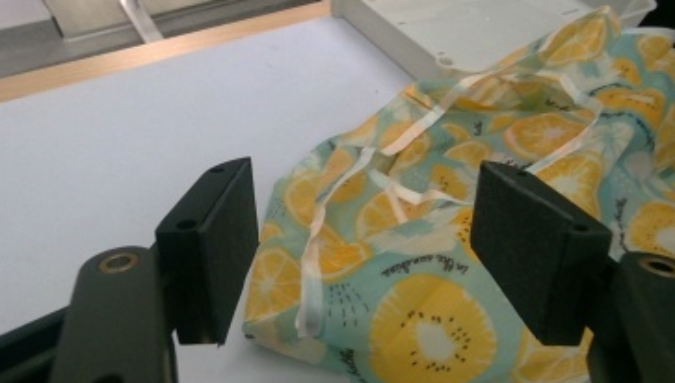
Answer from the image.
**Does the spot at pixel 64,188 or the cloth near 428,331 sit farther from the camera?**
The spot at pixel 64,188 is the more distant one.

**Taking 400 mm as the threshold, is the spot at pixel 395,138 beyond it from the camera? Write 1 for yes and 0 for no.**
0

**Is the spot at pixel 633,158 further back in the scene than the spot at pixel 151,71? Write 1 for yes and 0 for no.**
0

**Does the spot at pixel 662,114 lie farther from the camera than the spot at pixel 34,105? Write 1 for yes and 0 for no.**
0

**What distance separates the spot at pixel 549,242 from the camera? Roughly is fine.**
I'd say 80 mm.

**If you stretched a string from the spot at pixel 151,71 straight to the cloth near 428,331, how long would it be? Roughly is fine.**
329 mm or so.

